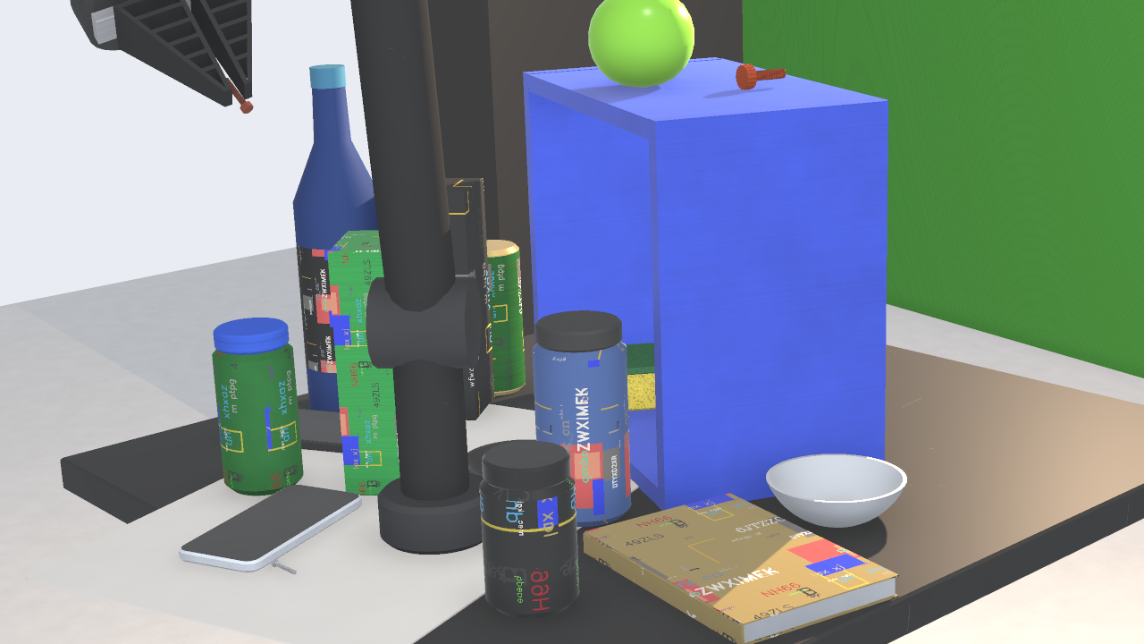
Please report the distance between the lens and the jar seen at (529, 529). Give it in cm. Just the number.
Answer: 108
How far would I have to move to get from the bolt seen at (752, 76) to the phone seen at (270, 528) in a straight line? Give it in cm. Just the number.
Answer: 49
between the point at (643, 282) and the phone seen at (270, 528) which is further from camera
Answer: point at (643, 282)
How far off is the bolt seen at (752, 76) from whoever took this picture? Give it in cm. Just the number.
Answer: 132
